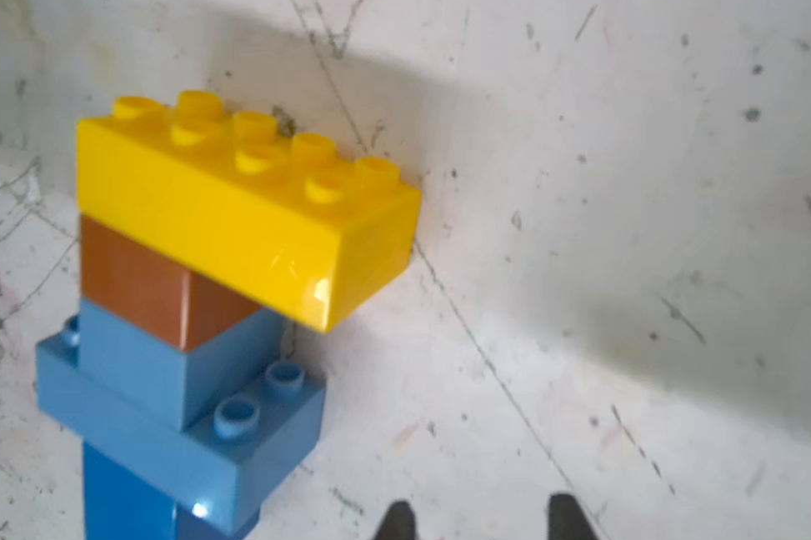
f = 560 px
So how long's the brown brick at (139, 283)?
3.5 centimetres
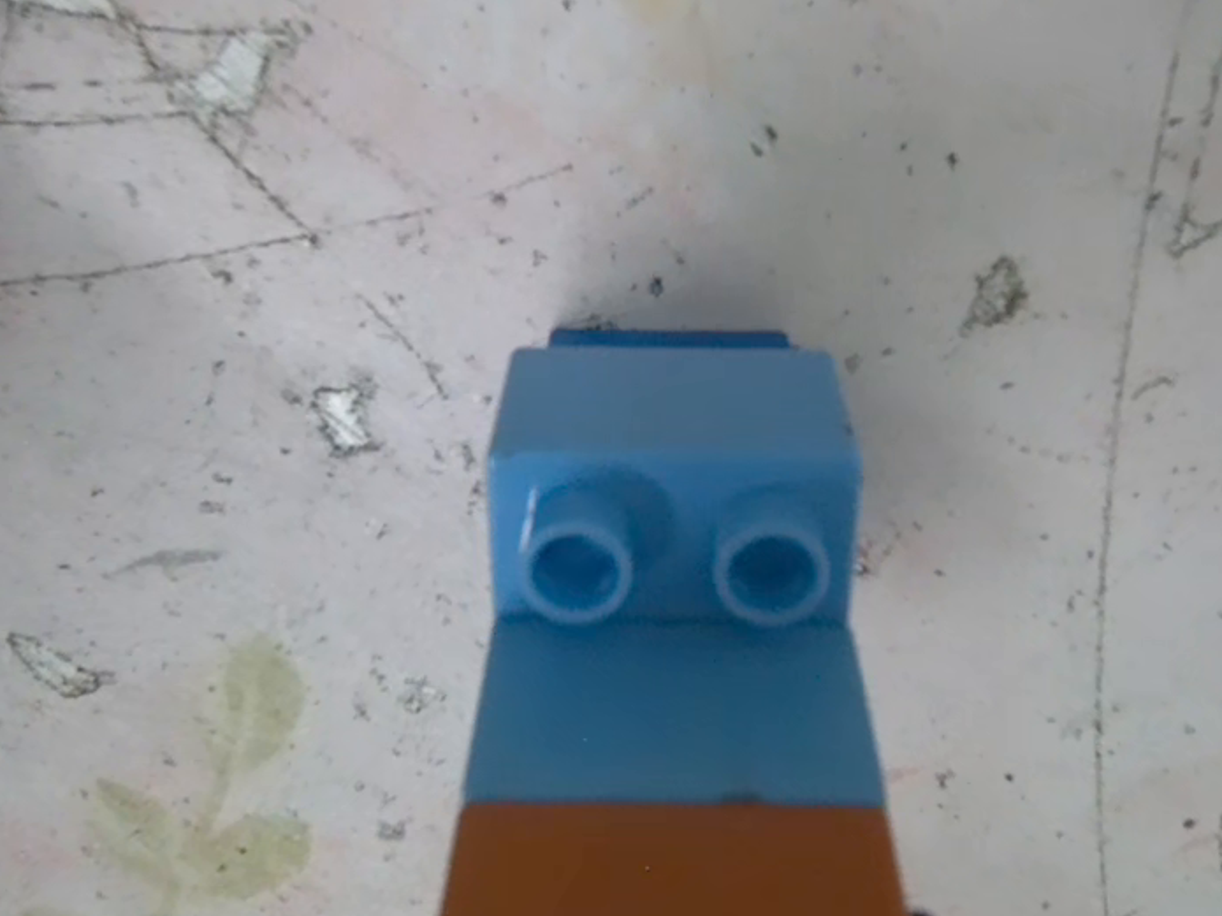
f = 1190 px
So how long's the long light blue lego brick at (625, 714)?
3.1 centimetres
